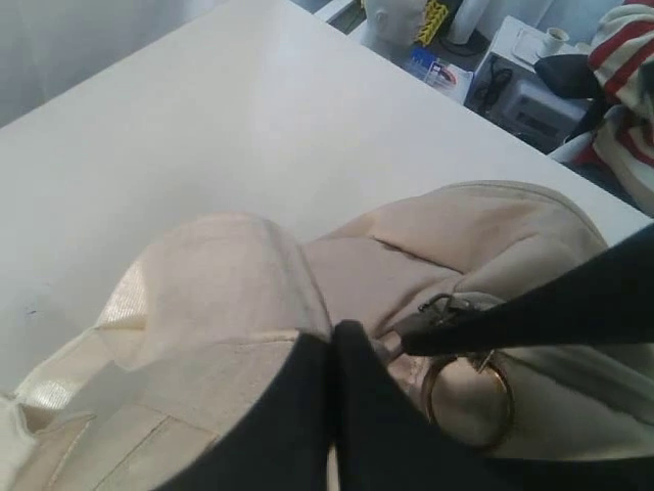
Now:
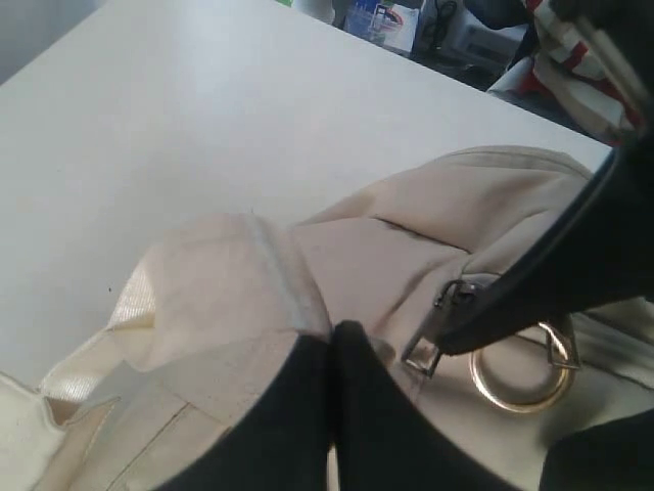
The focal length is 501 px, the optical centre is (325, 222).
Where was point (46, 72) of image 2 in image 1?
[125, 74]
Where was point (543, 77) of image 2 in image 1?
[602, 152]
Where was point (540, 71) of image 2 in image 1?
[600, 146]
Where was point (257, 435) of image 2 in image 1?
on the gripper
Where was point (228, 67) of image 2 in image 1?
[301, 95]
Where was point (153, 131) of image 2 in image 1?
[222, 147]
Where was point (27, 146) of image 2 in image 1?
[96, 143]
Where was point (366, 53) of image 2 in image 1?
[438, 102]
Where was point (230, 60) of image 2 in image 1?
[304, 90]
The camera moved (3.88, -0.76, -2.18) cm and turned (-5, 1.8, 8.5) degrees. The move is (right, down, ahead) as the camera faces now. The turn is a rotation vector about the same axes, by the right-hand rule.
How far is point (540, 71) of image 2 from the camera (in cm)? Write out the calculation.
Same point in image 1: (600, 146)
Lens distortion: small
Without the rotation = (600, 146) rotated by (5, -1.8, -8.5) degrees = (568, 63)
Parallax in x = 568 - 540 = 28 px
Pixels from centre = 568 - 325 = 243 px
Depth = (focal length * move right - pixels from centre * move ahead) / parallax = (501 * 3.88 - 243 * (-2.18)) / 28 = (1943.88 - (-529.74)) / 28 = 2473.62 / 28 = 88.3 cm
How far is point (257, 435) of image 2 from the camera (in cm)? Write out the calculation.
Same point in image 1: it moves with the camera, so can't triangulate
Depth ≈ 7.2 cm
